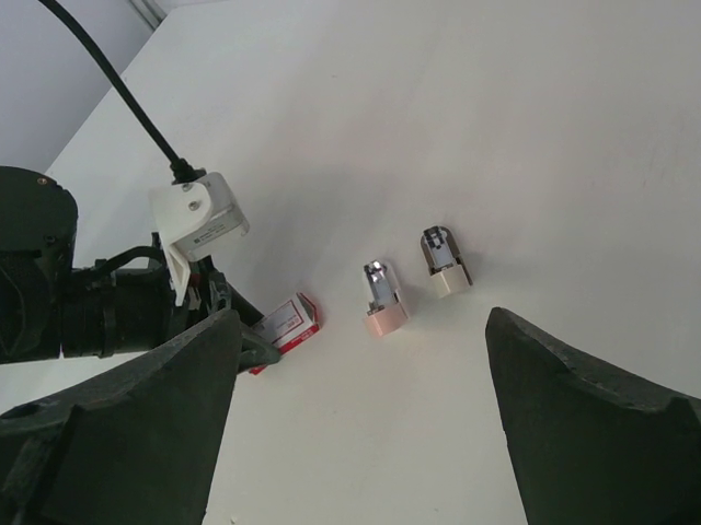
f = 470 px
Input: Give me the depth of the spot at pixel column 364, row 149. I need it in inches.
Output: 18.9 in
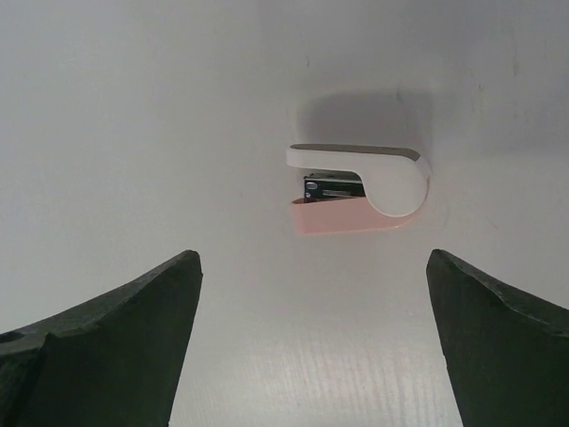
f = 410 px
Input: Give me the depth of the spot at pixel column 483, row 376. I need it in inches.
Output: 3.8 in
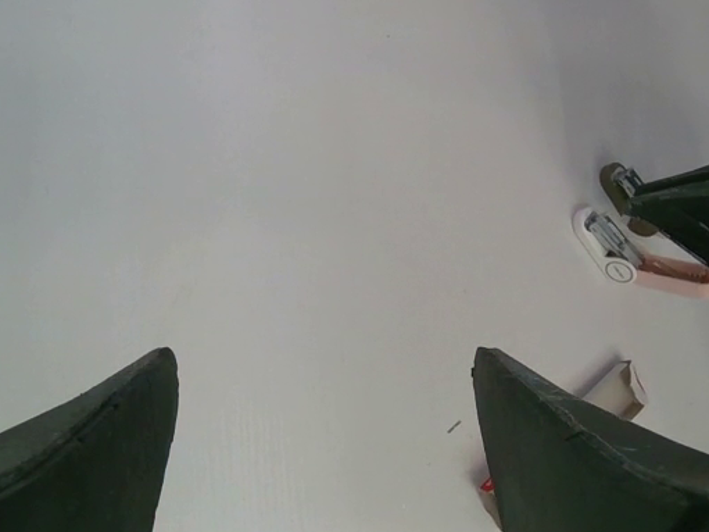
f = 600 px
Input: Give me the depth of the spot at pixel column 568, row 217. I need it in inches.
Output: 18.6 in
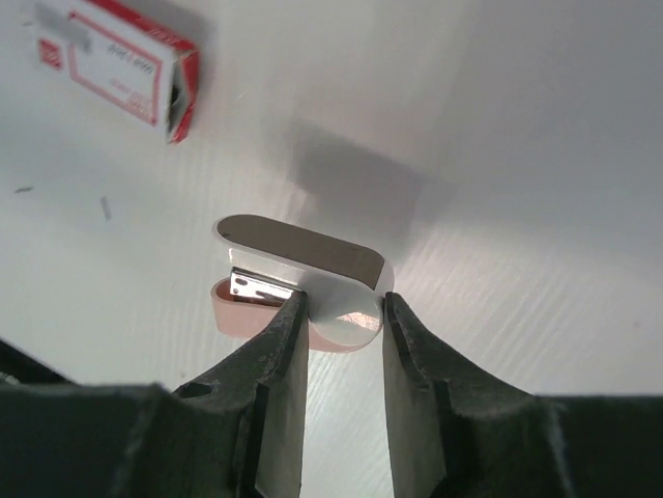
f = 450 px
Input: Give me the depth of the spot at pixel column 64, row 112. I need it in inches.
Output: 8.3 in
